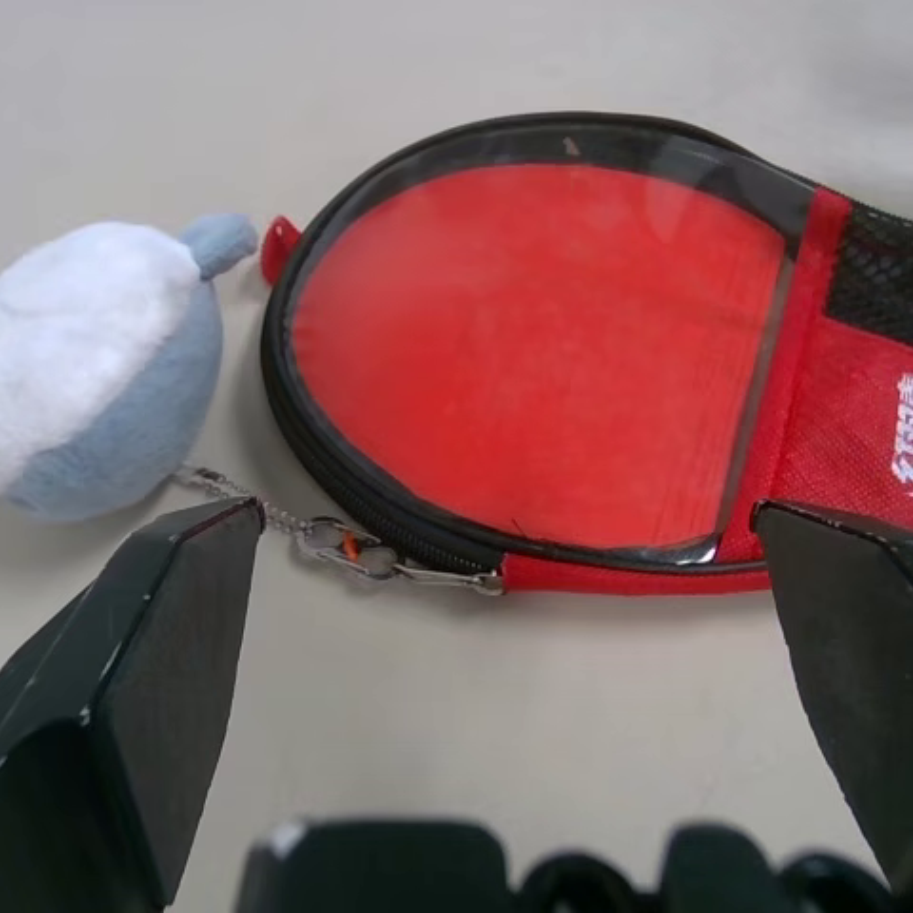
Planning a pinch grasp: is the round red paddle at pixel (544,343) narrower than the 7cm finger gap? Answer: no
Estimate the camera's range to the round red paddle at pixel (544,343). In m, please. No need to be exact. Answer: 0.23
